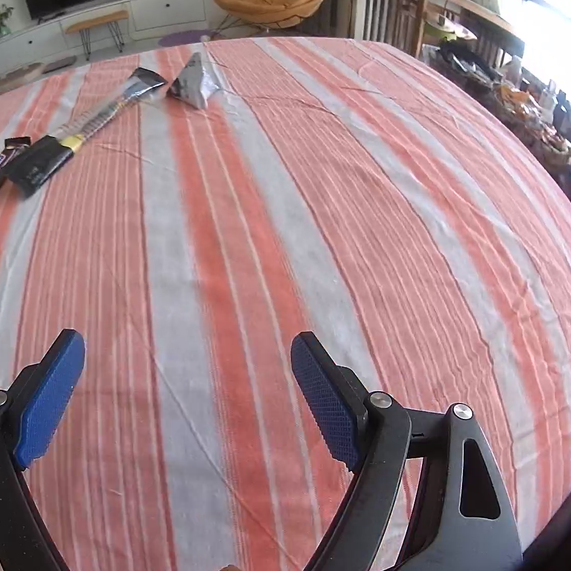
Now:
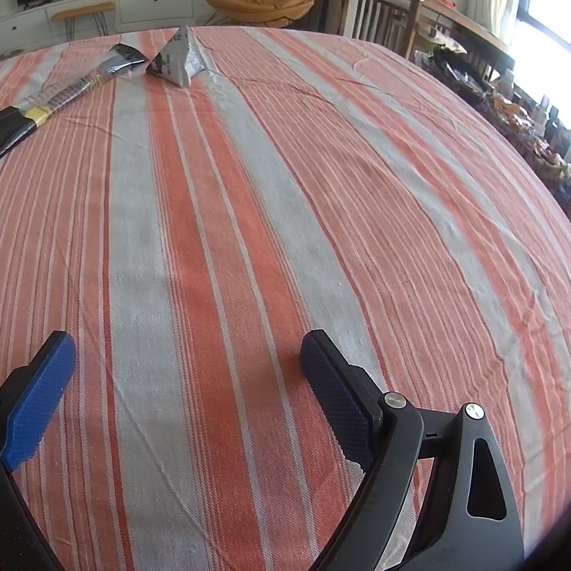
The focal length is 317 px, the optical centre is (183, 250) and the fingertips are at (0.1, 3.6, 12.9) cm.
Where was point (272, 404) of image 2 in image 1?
[278, 377]
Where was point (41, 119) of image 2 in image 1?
[77, 146]
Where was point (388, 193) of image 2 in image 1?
[383, 199]
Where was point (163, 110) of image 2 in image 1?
[184, 134]
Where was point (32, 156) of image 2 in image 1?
[73, 181]
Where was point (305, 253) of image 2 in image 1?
[306, 257]
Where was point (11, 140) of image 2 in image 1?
[51, 166]
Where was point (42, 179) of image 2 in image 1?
[84, 202]
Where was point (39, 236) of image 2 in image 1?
[88, 252]
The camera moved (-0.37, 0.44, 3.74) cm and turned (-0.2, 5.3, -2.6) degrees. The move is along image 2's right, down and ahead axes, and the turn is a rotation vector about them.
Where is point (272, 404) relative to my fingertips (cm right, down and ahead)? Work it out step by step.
Same point in image 1: (278, 377)
Lens distortion: noticeable, but triangulation still works here
Corrected for the turn = (278, 377) rotated by (0.2, -5.3, 2.6) degrees = (241, 376)
Parallax in x = 241 - 272 = -31 px
Pixels from centre = 241 - 183 = 58 px
Depth = (focal length * move right - pixels from centre * move ahead) / parallax = (317 * (-0.37) - 58 * 3.74) / (-31) = (-117.29 - 216.92) / (-31) = -334.21 / (-31) = 10.8 cm
Right of the camera ~ 3.4 cm
Down from the camera ~ 5.9 cm
From the fingertips = (right, down, depth) - fingertips = (3.4, 5.9, 10.8) - (0.1, 3.6, 12.9) = (3.3, 2.3, -2.1) cm
Between the fingers? maybe
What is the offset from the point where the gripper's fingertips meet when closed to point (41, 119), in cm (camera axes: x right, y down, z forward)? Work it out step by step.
Same point in image 1: (77, 146)
Lens distortion: too large to triangulate
Depth by eye ~ 22.4 cm
Right of the camera ~ -11.6 cm
Down from the camera ~ -10.7 cm
From the fingertips = (right, down, depth) - fingertips = (-11.6, -10.7, 22.4) - (0.1, 3.6, 12.9) = (-11.7, -14.3, 9.5) cm
Between the fingers? no
